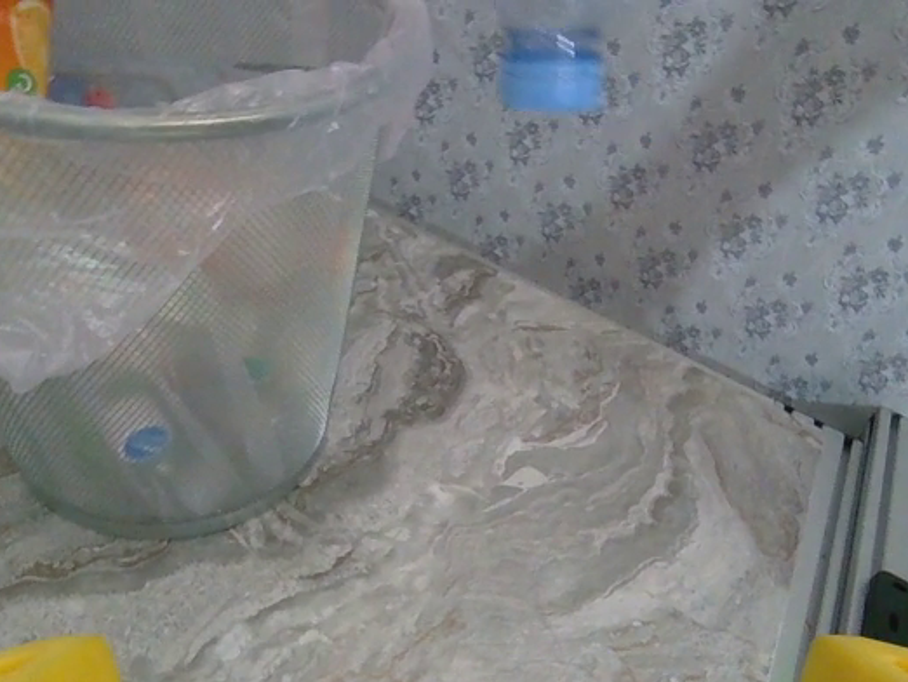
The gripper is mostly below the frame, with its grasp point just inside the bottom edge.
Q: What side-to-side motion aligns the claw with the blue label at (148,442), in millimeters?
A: 160 millimeters to the left to line up with the blue label at (148,442).
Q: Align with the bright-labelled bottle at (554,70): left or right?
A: right
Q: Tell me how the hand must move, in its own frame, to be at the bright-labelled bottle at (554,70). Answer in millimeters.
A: The hand-frame displacement from the fingertips to the bright-labelled bottle at (554,70) is 28 millimeters to the right, 78 millimeters up and 159 millimeters forward.
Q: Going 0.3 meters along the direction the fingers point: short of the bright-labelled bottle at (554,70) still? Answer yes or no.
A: No
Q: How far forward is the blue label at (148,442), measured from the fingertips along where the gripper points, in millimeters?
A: About 243 millimeters.
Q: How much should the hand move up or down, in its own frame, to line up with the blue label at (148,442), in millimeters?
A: The up/down move of the end effector in its own frame that lines it up with the blue label at (148,442) is 92 millimeters down.
